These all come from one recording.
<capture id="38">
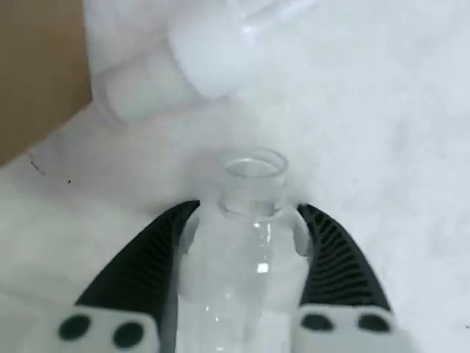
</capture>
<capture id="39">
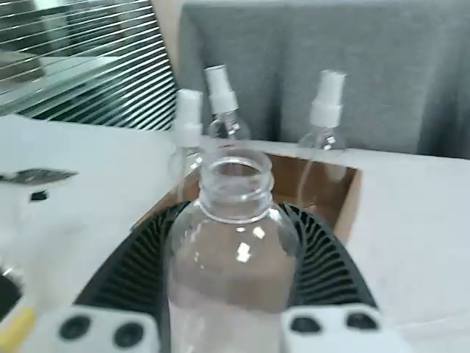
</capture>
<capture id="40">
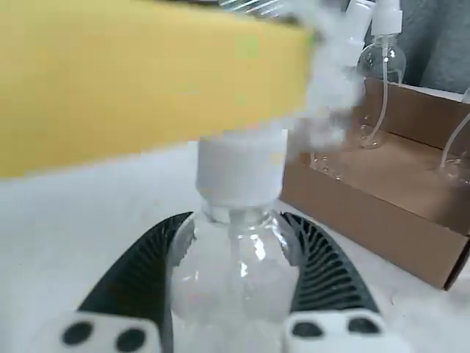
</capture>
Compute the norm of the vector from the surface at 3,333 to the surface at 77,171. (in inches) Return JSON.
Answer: {"estimate_in": 6.8}
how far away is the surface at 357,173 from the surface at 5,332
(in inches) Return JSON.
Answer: {"estimate_in": 12.8}
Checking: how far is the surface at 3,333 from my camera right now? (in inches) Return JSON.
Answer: {"estimate_in": 8.6}
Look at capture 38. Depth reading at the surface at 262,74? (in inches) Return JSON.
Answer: {"estimate_in": 4.7}
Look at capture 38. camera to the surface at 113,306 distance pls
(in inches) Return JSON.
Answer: {"estimate_in": 3.2}
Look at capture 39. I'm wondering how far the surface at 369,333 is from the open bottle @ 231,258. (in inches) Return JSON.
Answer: {"estimate_in": 1.8}
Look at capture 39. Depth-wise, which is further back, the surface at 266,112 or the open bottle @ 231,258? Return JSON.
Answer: {"estimate": "surface at 266,112"}
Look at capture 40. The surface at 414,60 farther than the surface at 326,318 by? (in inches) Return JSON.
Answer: {"estimate_in": 16.6}
